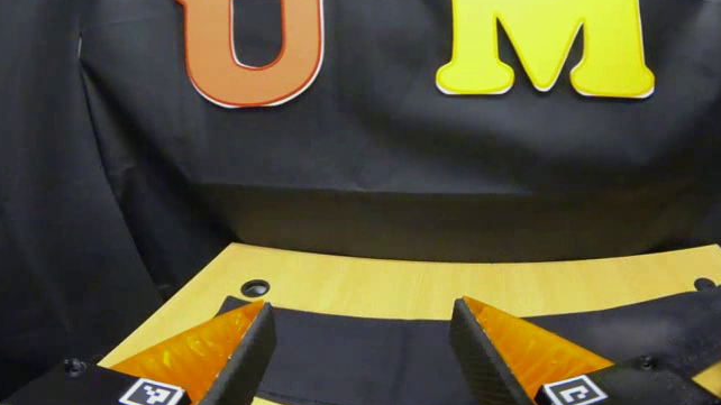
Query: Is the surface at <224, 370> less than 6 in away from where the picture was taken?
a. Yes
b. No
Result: a
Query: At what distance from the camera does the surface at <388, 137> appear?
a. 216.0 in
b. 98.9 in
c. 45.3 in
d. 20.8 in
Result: d
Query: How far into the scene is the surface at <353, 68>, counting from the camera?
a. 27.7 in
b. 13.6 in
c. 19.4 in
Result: c
